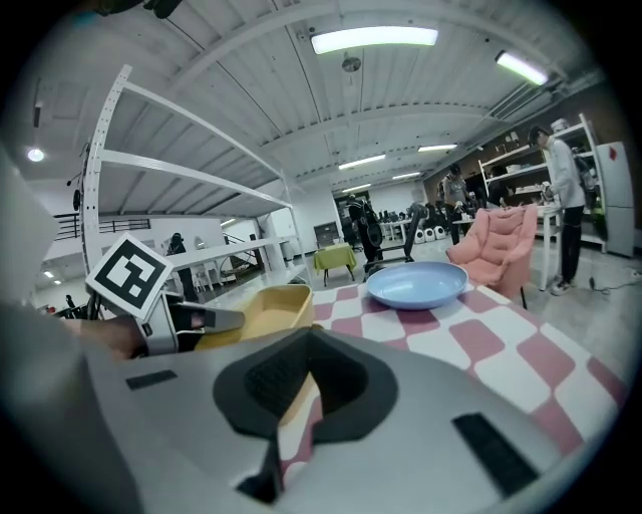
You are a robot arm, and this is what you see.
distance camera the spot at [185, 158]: 0.876 m
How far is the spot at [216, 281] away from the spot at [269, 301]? 4.171 m
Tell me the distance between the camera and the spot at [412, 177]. 4.466 m
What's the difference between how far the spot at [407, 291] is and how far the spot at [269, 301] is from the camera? 0.091 m
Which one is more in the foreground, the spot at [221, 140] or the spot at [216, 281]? the spot at [221, 140]
